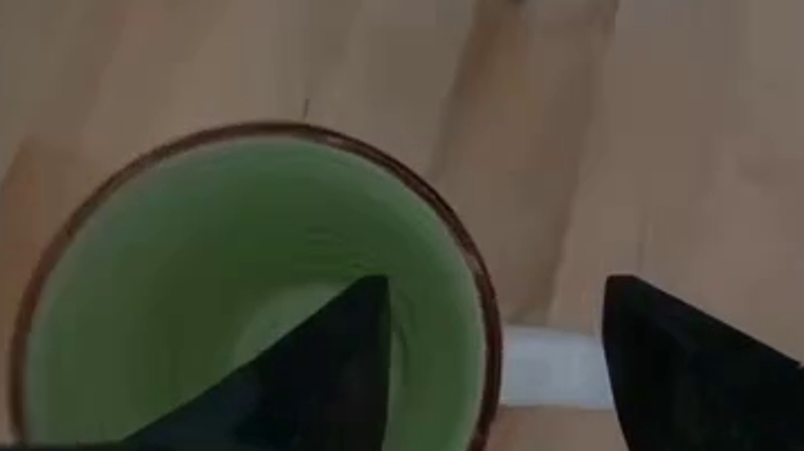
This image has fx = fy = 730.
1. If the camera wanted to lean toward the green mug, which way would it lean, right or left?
Left
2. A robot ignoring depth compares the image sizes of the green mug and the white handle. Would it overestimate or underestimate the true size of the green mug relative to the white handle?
Overestimate
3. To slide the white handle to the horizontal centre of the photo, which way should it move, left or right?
Left
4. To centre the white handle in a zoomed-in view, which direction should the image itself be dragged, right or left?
Left
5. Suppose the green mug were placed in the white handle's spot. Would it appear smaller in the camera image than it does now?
Yes
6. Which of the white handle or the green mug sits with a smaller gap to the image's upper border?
The green mug
